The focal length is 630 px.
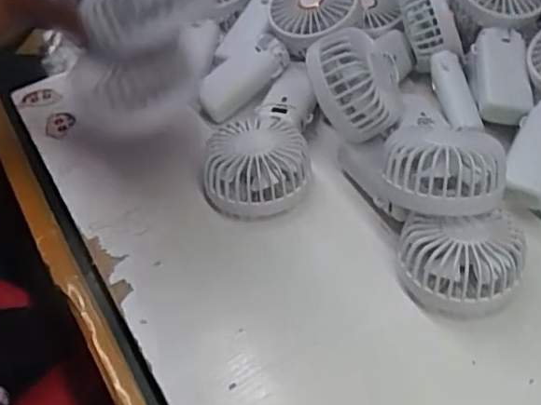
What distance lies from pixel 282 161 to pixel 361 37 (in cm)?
11.7

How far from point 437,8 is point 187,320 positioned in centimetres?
34.9

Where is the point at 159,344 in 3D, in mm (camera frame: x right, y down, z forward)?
(-76, 98, 448)

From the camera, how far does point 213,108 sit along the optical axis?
0.595 meters

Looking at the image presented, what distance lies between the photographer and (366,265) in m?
0.467

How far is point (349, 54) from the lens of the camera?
479 mm

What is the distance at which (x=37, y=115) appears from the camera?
64.5 centimetres

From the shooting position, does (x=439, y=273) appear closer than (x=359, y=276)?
Yes

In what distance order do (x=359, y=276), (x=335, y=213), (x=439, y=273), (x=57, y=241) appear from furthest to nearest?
(x=57, y=241), (x=335, y=213), (x=359, y=276), (x=439, y=273)

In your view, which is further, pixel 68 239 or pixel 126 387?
pixel 68 239

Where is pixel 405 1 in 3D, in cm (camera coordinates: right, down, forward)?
(13.6, -20.3, 61.9)

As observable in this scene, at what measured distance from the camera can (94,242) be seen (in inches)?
20.43

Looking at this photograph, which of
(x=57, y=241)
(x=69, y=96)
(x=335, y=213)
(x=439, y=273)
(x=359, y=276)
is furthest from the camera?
(x=69, y=96)

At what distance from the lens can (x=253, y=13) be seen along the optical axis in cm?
65.3

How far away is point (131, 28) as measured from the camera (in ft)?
1.340

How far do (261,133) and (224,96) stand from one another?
0.105 m

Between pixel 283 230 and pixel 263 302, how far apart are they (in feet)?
0.235

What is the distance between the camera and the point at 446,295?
0.419m

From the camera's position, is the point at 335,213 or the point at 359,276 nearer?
the point at 359,276

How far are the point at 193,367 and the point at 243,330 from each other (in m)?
0.041

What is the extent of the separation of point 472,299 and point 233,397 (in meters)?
0.169

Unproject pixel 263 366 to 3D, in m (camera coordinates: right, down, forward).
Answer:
(-0.004, 0.110, 0.429)

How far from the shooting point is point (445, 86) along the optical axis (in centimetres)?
54.6
